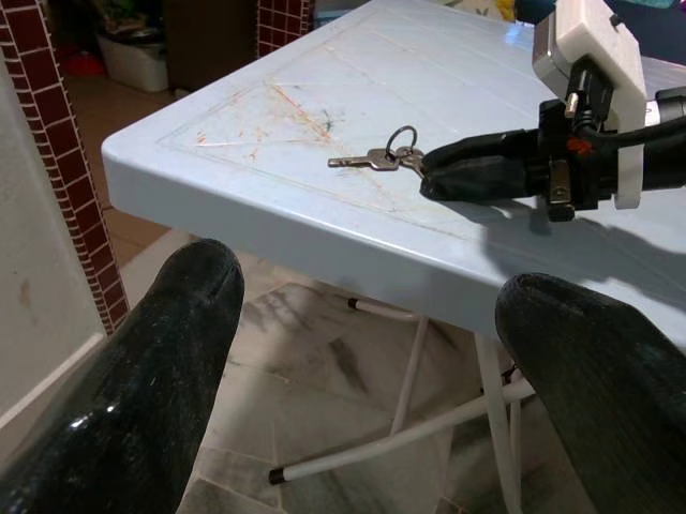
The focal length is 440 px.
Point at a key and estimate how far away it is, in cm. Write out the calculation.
Position in the image: (375, 160)
Endpoints: (328, 160), (398, 160)
Apparent size = 398 - 328 = 70 px
True size ≈ 4.9 cm
Depth = focal length · true size / apparent size = 440 · 4.9 / 70 = 30.8 cm
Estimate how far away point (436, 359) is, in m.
1.031
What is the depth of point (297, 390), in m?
0.929
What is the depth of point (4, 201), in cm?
62.0
